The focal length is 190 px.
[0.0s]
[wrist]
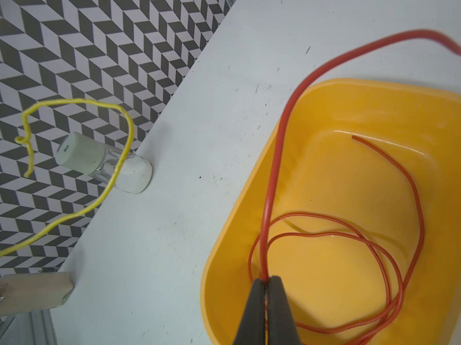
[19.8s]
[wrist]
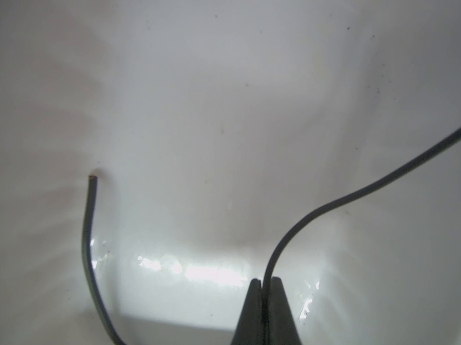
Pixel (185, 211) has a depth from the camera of eleven centimetres.
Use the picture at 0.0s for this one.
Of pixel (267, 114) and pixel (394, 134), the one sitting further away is pixel (267, 114).
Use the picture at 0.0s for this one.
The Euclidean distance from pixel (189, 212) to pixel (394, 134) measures twenty-nine centimetres.
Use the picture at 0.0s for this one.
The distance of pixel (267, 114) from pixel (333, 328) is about twenty-seven centimetres.
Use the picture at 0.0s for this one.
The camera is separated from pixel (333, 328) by sixteen centimetres.
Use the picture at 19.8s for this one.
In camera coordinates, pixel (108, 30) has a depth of ten centimetres.
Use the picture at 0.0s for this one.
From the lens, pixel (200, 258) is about twenty-eight centimetres away.
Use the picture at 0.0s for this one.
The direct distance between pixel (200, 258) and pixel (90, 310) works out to twenty-four centimetres.
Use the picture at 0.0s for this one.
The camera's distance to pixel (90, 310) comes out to thirty-six centimetres.
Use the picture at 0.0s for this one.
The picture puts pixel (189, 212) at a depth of thirty-two centimetres.
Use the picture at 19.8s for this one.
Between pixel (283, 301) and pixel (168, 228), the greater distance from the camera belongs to pixel (168, 228).
